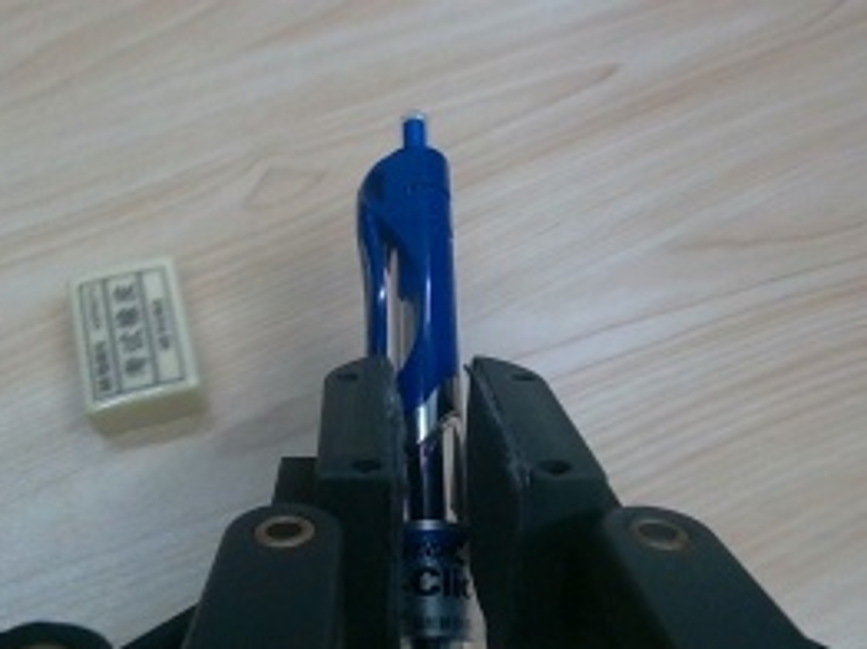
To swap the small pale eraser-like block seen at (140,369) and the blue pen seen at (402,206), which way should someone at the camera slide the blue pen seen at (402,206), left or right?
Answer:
left
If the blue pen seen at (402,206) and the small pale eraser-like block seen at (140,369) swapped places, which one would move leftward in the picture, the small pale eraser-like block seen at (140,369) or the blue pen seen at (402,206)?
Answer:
the blue pen
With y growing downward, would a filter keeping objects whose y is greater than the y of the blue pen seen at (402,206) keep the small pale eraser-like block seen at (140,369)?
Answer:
yes
